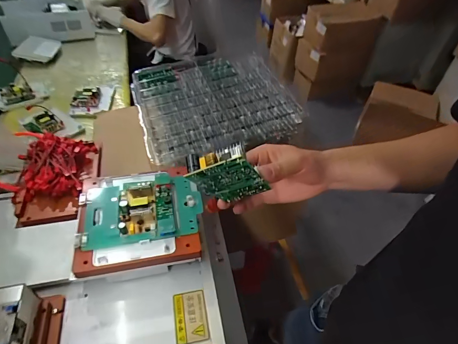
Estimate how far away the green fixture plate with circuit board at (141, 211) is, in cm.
53.1
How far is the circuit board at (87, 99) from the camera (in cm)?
107.3
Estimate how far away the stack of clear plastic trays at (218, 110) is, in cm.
80.9
